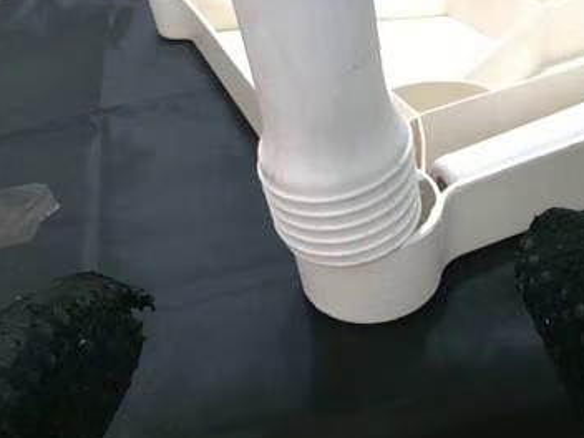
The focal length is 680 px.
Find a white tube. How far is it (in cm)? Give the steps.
Pixel: (334, 148)
Endpoints: (249, 56), (376, 31)
Size in pixels = sqrt((376 - 249)^2 + (56 - 31)^2) = 129 px
True size: about 3.5 cm
Distance = focal length * true size / size in pixels = 680 * 3.5 / 129 = 18.4 cm
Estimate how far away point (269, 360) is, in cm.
24.1
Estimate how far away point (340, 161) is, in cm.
20.3
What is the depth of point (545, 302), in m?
0.093
